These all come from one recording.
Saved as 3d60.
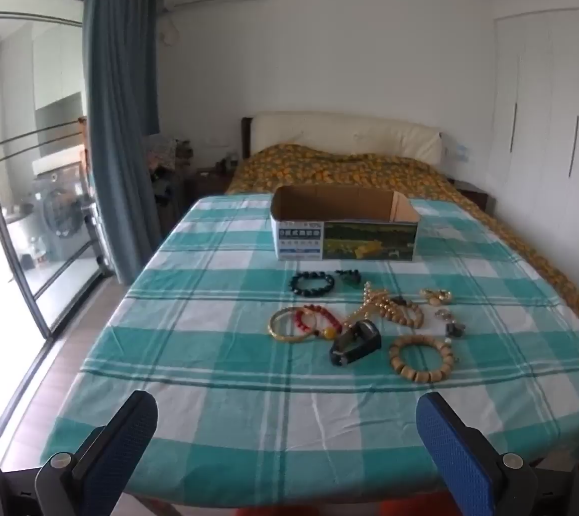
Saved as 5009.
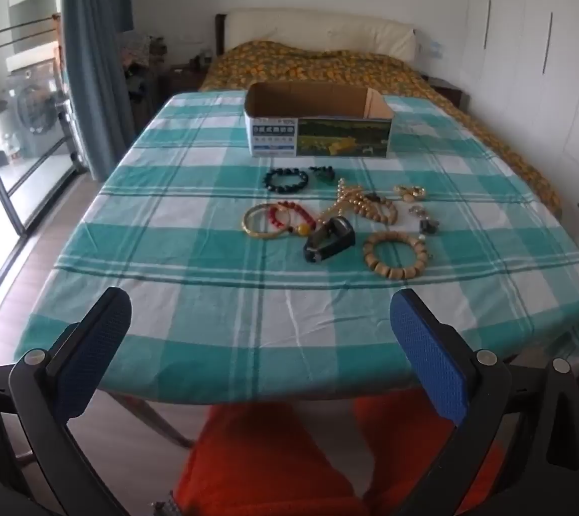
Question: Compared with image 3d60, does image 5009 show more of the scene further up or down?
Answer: down

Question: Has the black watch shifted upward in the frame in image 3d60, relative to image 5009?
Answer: no

